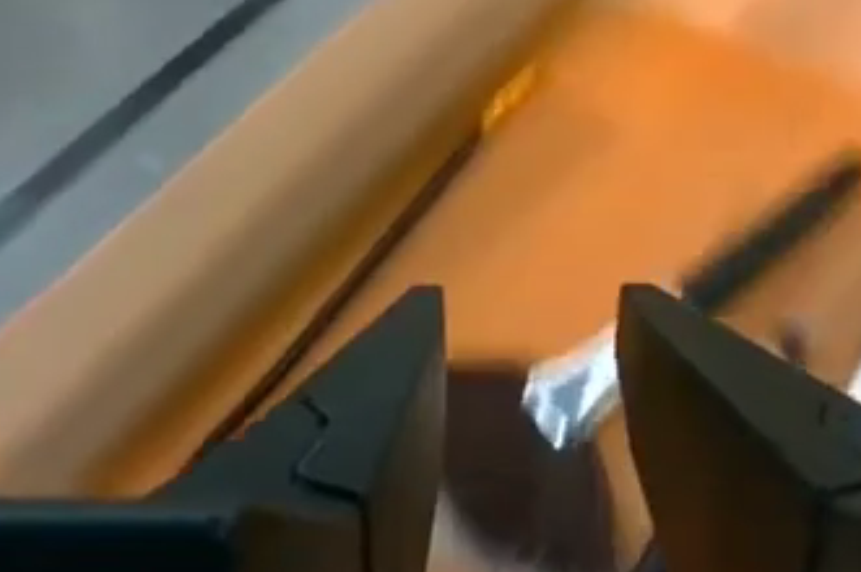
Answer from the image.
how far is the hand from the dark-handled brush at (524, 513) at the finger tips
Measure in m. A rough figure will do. The distance from the fingertips to the dark-handled brush at (524, 513) is 0.09 m.
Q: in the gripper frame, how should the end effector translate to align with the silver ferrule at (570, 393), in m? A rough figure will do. In its own frame, the gripper should go toward the silver ferrule at (570, 393) by 0.02 m right and 0.06 m down.
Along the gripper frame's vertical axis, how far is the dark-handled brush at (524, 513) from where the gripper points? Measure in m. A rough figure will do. For the arm to point straight at the dark-handled brush at (524, 513), its up/down shift in gripper coordinates is 0.08 m down.
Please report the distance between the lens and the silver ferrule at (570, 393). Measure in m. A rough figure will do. Looking through the camera, the silver ferrule at (570, 393) is about 0.20 m away.
